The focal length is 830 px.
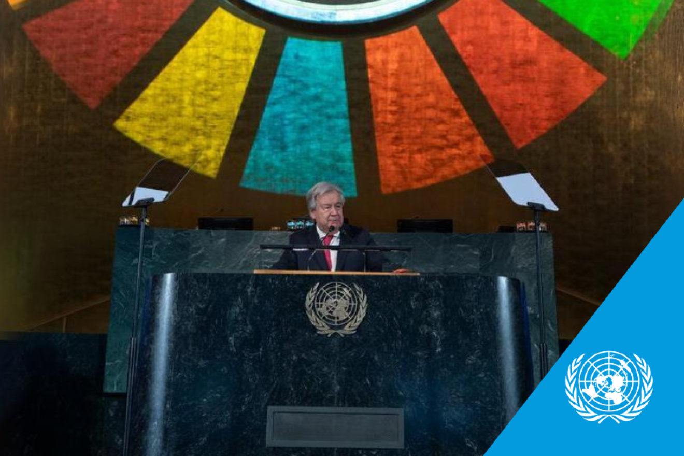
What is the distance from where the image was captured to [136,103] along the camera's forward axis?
5.96 meters

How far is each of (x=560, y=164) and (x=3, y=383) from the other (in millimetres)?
3919

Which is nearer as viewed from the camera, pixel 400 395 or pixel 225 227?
pixel 400 395

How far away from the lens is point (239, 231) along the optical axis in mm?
4875

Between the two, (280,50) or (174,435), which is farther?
(280,50)

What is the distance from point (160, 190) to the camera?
4230mm

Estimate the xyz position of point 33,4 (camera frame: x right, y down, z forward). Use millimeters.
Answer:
(-2238, -1618, 6047)

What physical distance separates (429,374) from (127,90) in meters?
4.18

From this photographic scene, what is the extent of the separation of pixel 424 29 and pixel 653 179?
1.96 m

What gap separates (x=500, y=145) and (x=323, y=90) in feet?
4.36

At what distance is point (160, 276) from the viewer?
2.60 meters

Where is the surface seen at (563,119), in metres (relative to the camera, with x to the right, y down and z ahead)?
(1.60, -0.78, 6.01)

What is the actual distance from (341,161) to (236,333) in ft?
11.7

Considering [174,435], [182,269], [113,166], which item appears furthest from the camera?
[113,166]

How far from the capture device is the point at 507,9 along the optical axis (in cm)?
609

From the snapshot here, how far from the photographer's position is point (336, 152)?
597 centimetres

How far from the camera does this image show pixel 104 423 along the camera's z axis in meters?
4.55

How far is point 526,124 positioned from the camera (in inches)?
237

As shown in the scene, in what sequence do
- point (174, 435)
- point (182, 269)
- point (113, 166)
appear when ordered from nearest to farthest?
point (174, 435) → point (182, 269) → point (113, 166)

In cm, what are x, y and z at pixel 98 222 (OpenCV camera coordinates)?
(-170, -4, 583)

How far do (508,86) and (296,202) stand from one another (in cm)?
175

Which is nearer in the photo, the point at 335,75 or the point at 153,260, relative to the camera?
the point at 153,260

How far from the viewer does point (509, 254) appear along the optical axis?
484 cm
